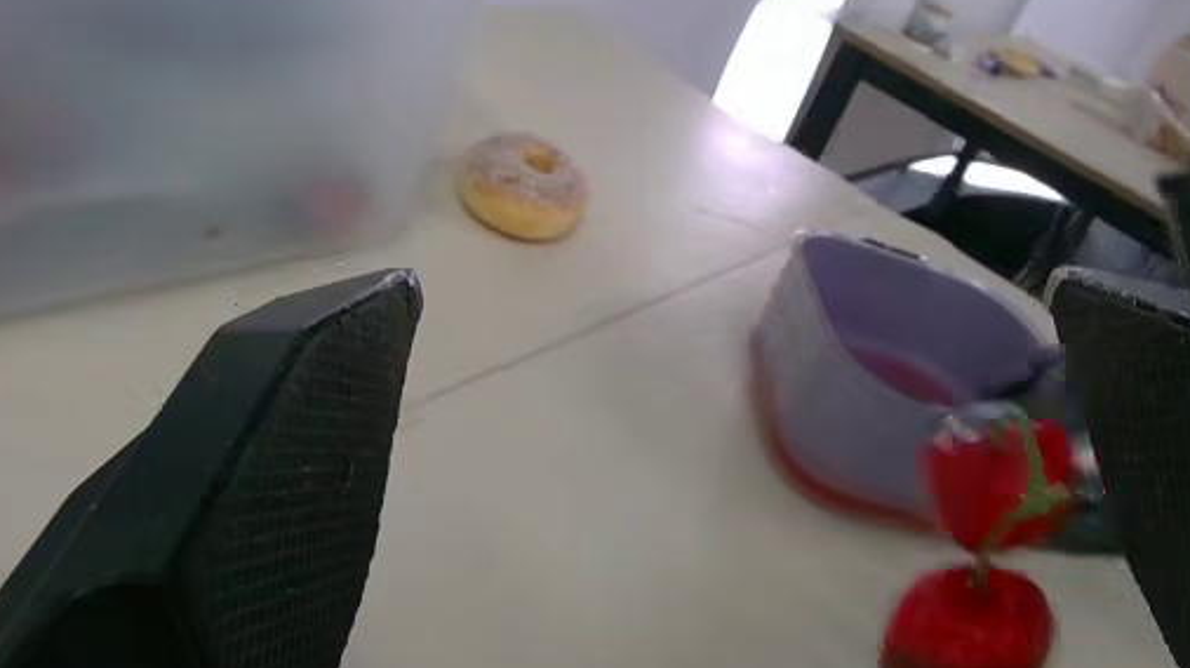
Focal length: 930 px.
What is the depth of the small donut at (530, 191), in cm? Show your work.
True span ~ 7.6 cm
Endpoints: (464, 158), (582, 217)
Span in pixels = sqrt((582 - 464)**2 + (217 - 158)**2) = 132 px
Distance from the camera = focal length * true span / span in pixels = 930 * 7.6 / 132 = 53.5 cm
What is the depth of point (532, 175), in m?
0.527
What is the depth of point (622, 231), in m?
0.582
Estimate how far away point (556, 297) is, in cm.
49.2
